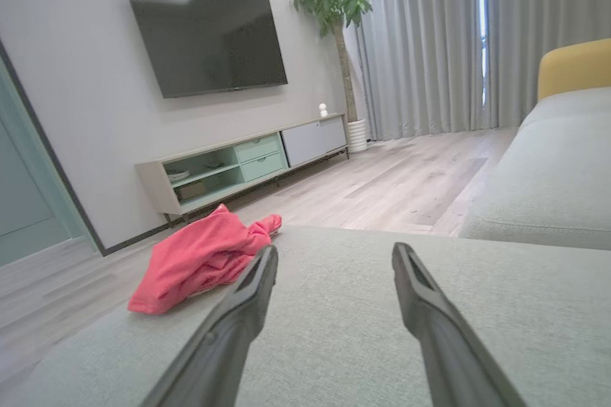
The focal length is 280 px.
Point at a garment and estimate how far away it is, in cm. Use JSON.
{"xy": [200, 258], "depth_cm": 37.8}
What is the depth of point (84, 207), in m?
1.727
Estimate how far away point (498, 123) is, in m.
3.060
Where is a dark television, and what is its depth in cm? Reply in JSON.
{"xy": [211, 41], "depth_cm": 210.4}
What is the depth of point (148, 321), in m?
0.382
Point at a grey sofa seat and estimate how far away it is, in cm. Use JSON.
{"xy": [582, 315], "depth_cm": 23.2}
